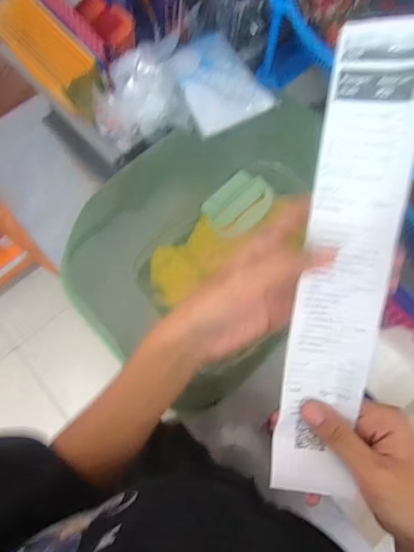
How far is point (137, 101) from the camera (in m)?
0.487
